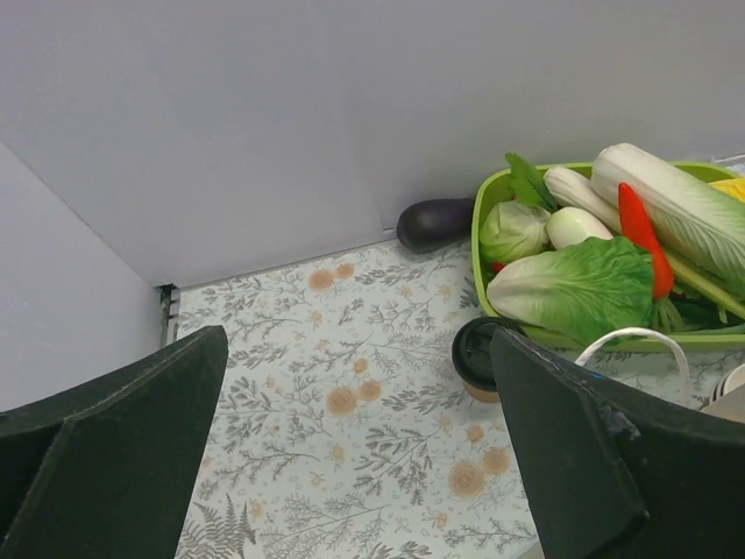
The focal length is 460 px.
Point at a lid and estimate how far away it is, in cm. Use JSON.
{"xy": [472, 360], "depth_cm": 49.9}
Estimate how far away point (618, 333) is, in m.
0.447
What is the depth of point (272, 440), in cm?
59.1
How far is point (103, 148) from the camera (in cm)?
54.6
